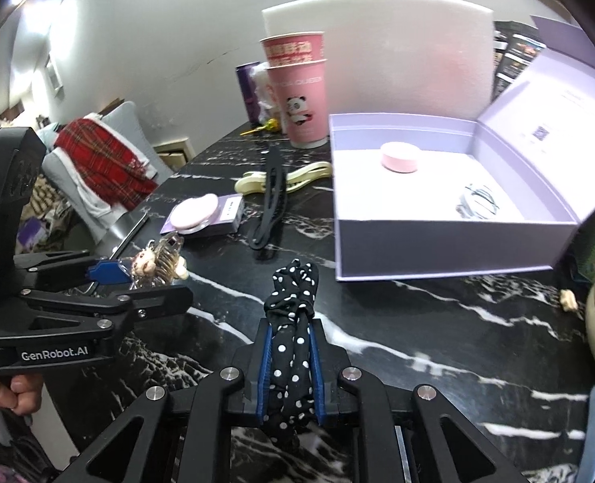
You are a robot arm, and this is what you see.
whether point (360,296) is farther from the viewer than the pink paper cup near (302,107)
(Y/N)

N.

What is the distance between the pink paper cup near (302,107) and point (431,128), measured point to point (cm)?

Roughly 18.1 cm.

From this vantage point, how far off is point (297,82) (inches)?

Roughly 10.9 in.

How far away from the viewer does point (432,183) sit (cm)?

Roughly 24.7 cm.

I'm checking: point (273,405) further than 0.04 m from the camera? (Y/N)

Y.

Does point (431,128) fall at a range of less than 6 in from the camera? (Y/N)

N.

